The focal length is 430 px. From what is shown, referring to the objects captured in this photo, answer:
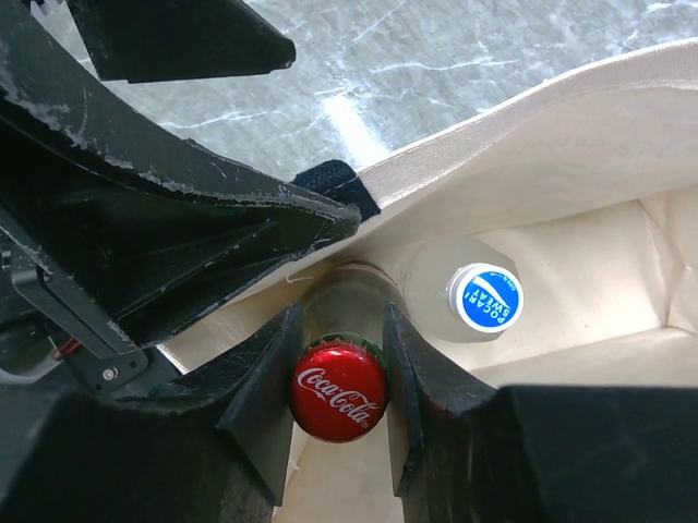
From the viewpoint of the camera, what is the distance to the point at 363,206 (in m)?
0.149

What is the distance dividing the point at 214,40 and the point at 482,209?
215mm

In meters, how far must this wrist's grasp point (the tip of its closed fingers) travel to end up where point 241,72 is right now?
0.114

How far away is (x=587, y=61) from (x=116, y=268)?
0.428m

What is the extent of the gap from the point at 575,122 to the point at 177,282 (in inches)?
6.43

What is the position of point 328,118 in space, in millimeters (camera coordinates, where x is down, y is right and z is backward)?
(-131, -26, -397)

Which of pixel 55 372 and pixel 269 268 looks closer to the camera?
pixel 269 268

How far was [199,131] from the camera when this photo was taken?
40.3 centimetres

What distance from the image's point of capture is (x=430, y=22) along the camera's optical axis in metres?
0.392

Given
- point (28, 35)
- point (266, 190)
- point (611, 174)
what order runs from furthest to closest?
point (611, 174)
point (266, 190)
point (28, 35)

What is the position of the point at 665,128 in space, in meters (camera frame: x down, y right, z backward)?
(-0.057, 0.134, -0.183)

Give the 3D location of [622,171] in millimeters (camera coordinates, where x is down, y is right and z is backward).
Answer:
(-48, 145, -232)

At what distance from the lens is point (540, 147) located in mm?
201

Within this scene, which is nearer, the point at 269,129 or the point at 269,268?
the point at 269,268

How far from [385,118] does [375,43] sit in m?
0.071

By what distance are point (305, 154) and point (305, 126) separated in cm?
2.5

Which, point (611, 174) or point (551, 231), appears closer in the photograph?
point (611, 174)

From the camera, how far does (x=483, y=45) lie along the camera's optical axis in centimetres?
39.0

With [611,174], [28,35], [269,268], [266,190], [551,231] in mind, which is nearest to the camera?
[28,35]

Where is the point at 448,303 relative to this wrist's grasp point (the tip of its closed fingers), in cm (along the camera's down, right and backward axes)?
(0.2, 4.8, -5.0)

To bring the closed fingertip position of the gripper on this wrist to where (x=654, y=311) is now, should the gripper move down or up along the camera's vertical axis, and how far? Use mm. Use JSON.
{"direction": "down", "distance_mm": 28}

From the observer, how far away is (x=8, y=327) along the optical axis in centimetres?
28.2

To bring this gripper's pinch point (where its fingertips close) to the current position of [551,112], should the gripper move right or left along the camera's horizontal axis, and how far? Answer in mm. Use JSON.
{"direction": "right", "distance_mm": 77}

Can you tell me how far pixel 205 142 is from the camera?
40.3cm

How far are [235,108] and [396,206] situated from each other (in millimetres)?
295

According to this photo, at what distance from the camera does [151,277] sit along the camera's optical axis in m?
0.111

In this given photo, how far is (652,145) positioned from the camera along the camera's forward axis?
19.9 cm
